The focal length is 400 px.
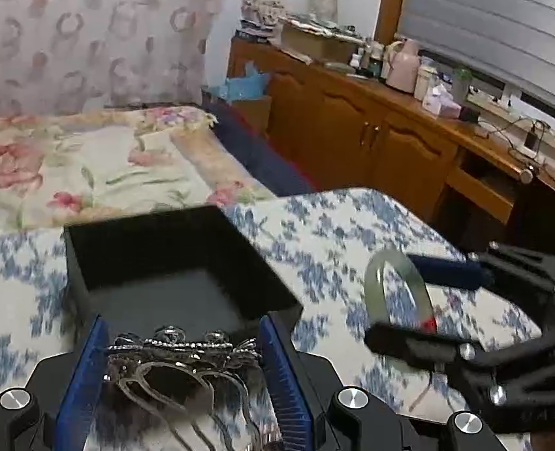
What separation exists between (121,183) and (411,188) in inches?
41.71

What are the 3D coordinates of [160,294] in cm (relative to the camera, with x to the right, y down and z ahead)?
(-9.2, 5.5, 30.8)

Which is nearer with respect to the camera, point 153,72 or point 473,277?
point 473,277

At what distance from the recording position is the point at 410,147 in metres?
1.468

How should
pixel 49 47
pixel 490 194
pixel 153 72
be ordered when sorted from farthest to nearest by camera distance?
pixel 153 72, pixel 49 47, pixel 490 194

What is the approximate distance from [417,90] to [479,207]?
0.613 m

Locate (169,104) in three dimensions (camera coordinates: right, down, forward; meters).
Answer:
(-0.602, -0.698, 2.176)

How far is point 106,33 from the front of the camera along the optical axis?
5.792 feet

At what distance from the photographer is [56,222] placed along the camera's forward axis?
2.469 feet

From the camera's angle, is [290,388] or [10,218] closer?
[290,388]

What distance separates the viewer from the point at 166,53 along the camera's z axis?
2011mm

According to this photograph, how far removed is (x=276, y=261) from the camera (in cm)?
38.3

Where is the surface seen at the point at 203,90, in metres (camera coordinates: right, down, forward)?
(-0.385, -0.741, 2.087)

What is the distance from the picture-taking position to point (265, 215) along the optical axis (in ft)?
1.449

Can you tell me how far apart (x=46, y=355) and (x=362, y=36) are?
7.205 ft

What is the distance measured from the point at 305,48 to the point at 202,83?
0.685 metres

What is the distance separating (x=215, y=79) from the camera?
2344mm

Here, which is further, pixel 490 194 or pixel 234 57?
pixel 234 57

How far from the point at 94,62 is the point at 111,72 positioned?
0.113 m

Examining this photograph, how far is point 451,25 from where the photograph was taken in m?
1.649

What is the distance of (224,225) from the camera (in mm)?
322

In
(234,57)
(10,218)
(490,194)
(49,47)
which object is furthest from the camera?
(234,57)

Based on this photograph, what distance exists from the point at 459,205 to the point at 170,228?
1.376 meters
